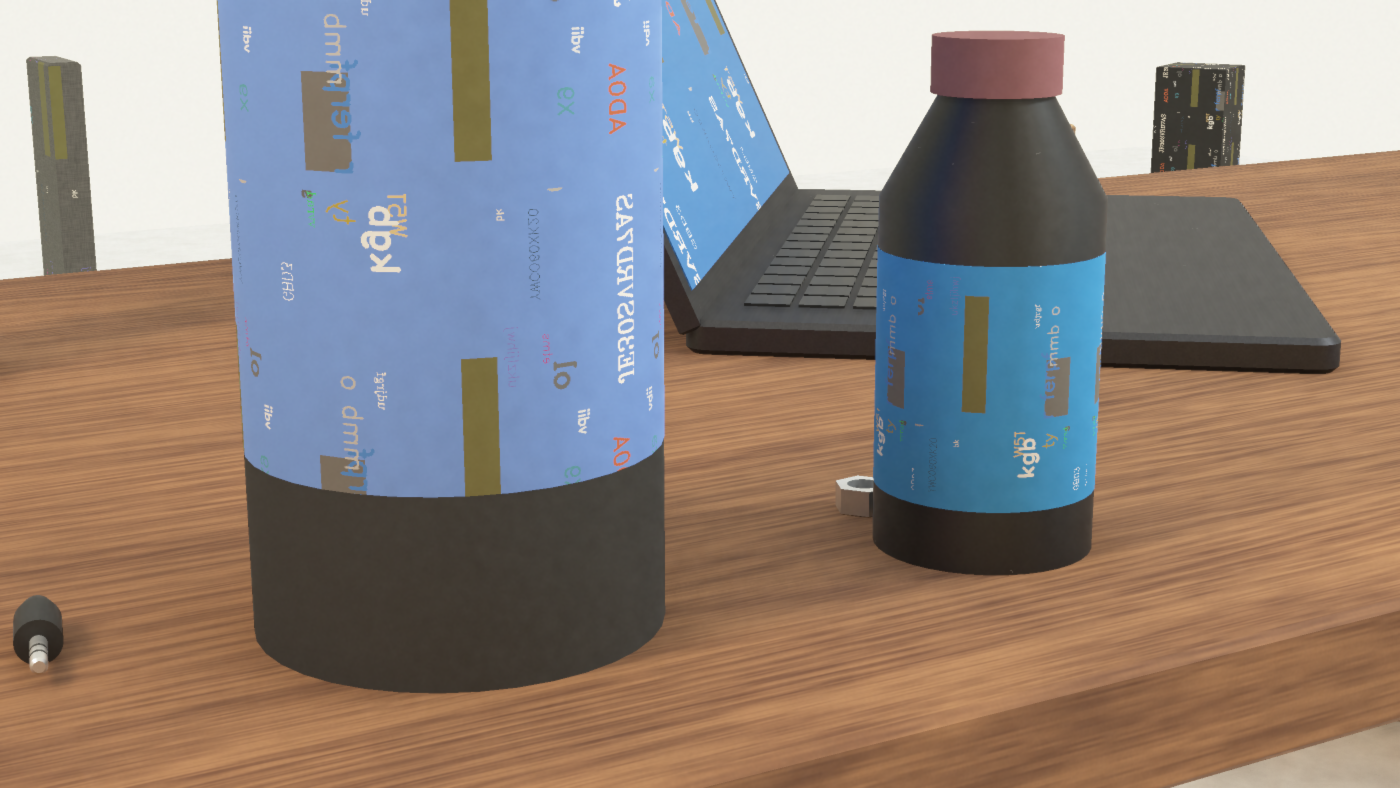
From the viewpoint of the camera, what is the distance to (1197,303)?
0.701 metres

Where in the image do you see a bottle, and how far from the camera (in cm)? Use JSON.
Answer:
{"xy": [989, 319], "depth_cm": 44.4}

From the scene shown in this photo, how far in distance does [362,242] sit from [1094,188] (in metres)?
0.172

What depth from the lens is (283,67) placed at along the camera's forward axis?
14.54 inches

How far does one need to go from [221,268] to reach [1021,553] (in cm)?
47.7

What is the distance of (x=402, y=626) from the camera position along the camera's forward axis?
0.388 metres

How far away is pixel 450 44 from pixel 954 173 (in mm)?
131

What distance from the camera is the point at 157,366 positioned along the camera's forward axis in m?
0.663

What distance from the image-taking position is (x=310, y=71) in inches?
14.42

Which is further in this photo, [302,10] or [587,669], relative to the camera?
[587,669]

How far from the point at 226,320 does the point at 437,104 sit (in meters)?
0.393

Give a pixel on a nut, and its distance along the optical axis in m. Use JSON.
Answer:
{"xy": [855, 496], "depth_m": 0.500}

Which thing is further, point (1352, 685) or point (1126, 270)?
point (1126, 270)

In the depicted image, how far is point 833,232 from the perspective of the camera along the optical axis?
85.0 cm

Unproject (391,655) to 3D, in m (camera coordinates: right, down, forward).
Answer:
(-0.060, 0.051, 0.390)

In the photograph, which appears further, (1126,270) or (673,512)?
(1126,270)

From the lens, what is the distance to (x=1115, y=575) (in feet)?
1.502

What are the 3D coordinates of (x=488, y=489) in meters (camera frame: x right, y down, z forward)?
(-0.040, 0.018, 0.382)

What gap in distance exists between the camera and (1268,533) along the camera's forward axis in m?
0.488
